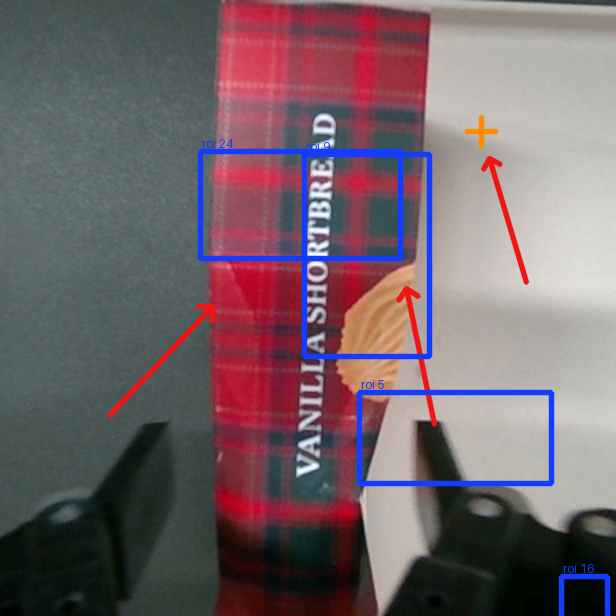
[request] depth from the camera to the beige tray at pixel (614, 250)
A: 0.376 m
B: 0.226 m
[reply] B
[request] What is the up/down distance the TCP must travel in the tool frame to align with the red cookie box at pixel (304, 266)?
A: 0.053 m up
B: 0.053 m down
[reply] A
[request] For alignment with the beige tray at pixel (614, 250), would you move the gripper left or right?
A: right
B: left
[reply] A
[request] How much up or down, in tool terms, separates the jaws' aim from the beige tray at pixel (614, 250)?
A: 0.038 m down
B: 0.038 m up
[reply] B
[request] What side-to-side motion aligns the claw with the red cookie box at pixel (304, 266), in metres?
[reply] 0.006 m to the right
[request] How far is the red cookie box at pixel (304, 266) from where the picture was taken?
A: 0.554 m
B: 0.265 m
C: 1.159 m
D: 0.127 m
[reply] D
